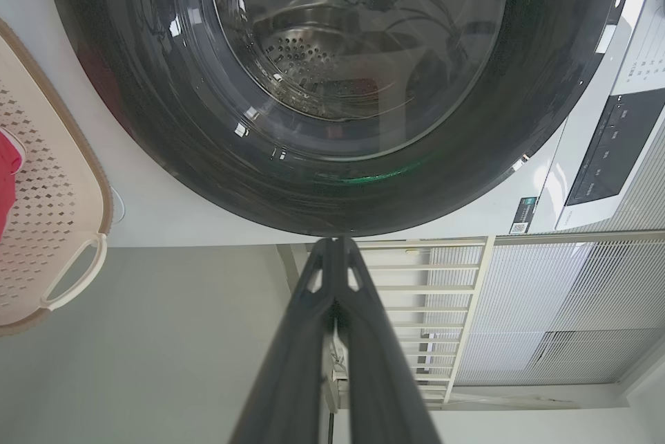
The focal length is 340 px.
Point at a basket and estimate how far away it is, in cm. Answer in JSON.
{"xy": [65, 178], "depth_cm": 42.9}
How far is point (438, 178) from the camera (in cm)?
40.0
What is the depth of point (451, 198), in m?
0.398
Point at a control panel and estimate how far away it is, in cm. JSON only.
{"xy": [611, 151], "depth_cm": 36.5}
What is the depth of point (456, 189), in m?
0.394
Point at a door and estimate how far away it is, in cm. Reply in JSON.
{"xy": [169, 129], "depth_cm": 37.2}
